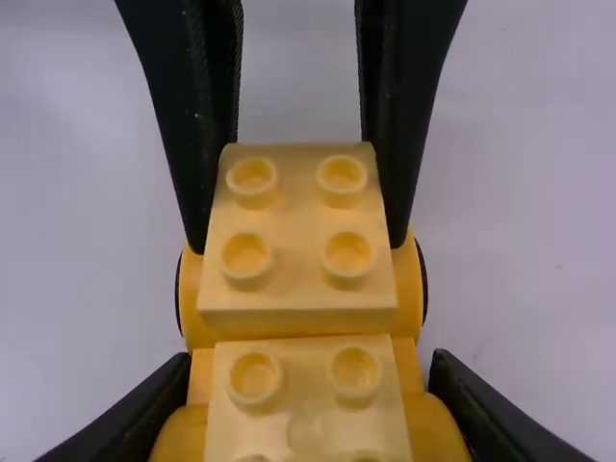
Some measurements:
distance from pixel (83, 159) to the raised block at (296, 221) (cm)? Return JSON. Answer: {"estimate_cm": 13.1}
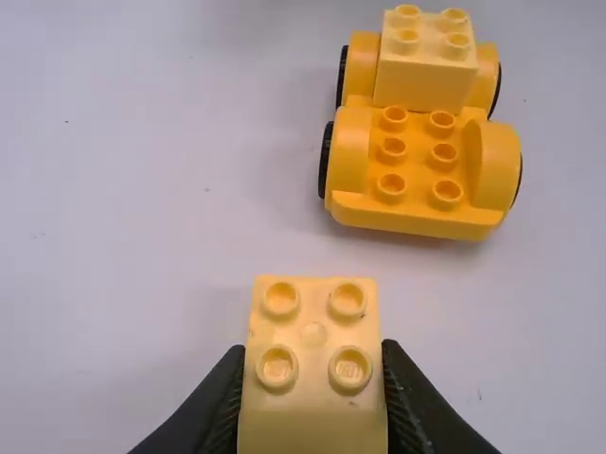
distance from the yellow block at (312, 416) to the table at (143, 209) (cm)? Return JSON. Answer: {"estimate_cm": 9.4}
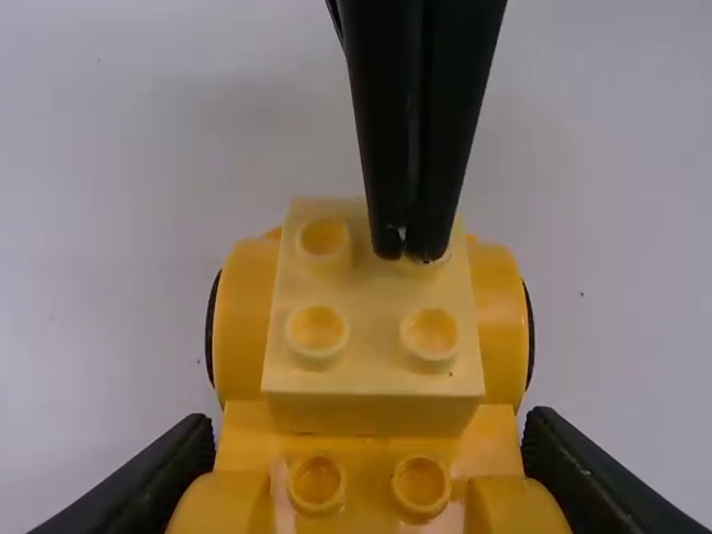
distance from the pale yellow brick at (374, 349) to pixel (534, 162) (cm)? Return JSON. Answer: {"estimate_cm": 11.0}
